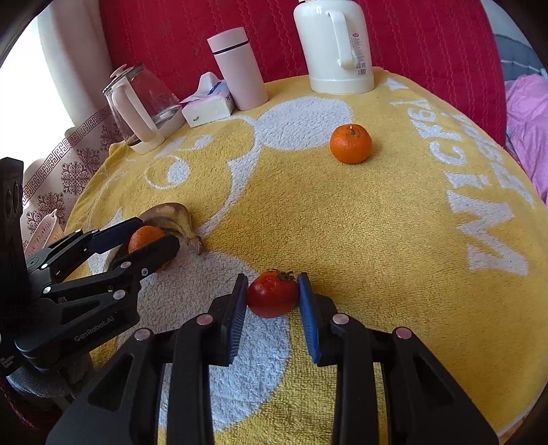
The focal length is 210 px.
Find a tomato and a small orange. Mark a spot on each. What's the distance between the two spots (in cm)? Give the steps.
Tomato: at (273, 294), depth ~ 10.8 cm
Small orange: at (351, 144), depth ~ 16.3 cm
Offset in the image plane ~ 12.6 cm
Depth offset = 16.3 - 10.8 = 5.5 cm
Total distance = sqrt(offset in the image plane**2 + depth offset**2) = sqrt(12.6**2 + 5.5**2) = 13.7 cm
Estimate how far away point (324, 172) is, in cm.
18.4
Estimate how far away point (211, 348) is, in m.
0.067
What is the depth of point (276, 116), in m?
0.275
